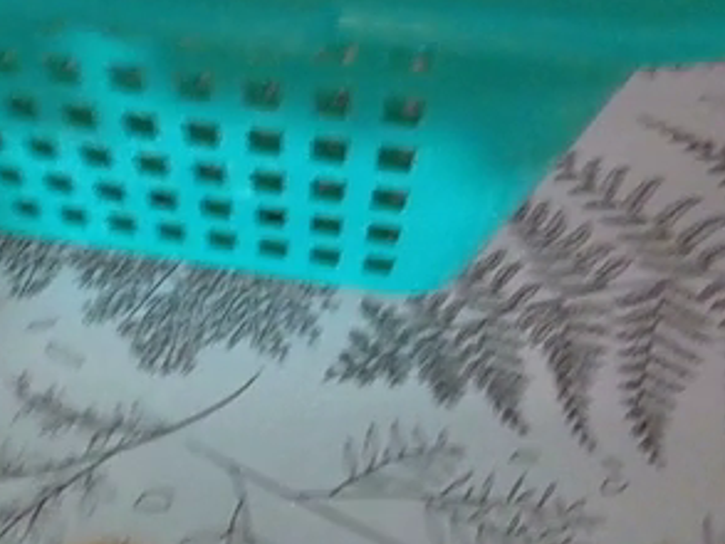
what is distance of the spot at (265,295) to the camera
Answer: 8.4 inches
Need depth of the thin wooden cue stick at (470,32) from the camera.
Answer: can't see any thin wooden cue stick
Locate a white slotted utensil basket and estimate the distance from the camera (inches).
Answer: no white slotted utensil basket visible
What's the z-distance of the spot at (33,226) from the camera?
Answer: 8.0 inches
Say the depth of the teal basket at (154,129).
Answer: 6.4 inches
